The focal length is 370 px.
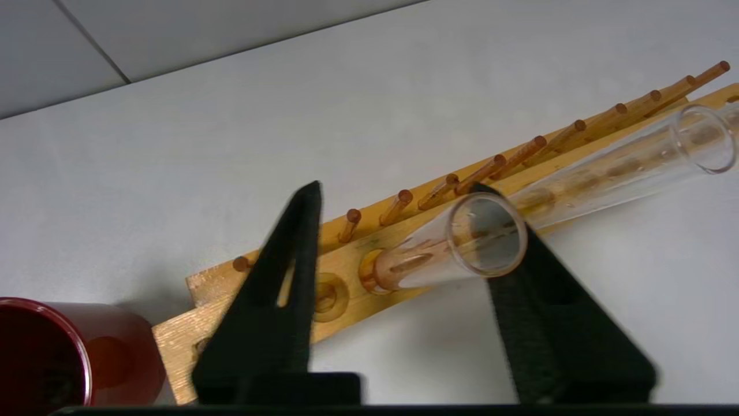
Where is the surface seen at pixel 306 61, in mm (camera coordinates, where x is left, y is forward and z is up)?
(47, 297, 115)

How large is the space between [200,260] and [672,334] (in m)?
0.339

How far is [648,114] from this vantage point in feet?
0.780

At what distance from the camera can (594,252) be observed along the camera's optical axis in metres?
0.280

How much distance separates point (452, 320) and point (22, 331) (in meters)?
0.239

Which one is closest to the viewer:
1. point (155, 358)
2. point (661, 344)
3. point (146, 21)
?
point (155, 358)

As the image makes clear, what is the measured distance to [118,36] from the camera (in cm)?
23.8

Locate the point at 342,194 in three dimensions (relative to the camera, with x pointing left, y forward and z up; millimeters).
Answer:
(17, 271, 8)

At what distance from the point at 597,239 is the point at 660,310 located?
0.066 metres

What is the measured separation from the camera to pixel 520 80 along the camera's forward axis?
0.313 metres

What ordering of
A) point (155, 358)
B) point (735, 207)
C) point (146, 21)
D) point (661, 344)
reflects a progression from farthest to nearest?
point (735, 207) → point (661, 344) → point (146, 21) → point (155, 358)

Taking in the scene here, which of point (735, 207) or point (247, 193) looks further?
point (735, 207)

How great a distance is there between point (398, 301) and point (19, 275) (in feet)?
0.803

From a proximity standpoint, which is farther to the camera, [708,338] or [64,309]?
[708,338]

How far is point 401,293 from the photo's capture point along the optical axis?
17.0 centimetres

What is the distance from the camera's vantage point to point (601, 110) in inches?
12.31

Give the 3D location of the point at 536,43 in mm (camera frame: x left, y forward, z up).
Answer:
(-150, 325, 142)

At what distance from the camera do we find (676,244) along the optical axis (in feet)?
0.944

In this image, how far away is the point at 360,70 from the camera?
0.300m

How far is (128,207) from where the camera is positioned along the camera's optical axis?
0.253 m

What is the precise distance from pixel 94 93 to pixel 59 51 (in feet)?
0.146

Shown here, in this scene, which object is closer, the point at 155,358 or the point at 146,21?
the point at 155,358

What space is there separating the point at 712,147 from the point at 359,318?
0.133 meters
